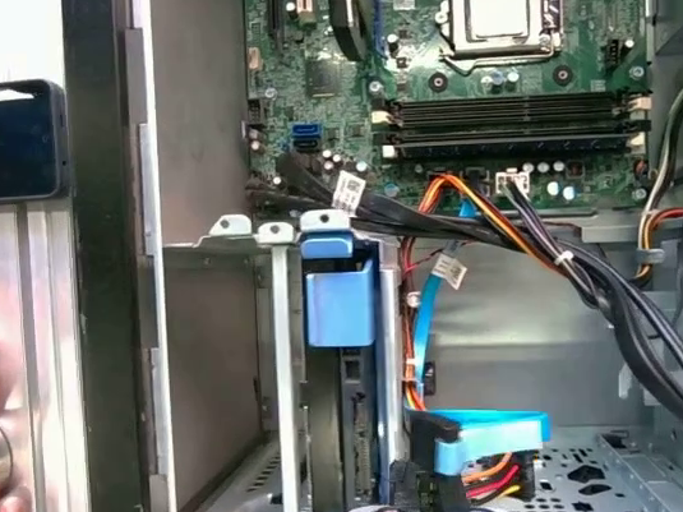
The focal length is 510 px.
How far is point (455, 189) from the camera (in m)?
0.30
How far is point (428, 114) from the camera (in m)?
0.30
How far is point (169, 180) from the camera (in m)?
0.22
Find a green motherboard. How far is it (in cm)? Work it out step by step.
Location: (301, 79)
Opposite edges: (248, 91), (646, 91)
Span in pixels = 646 − 248 = 398 px
Real span ≈ 24.3 cm
Distance from the camera = focal length × real span ÷ span in pixels = 510 × 24.3 ÷ 398 = 31.1 cm
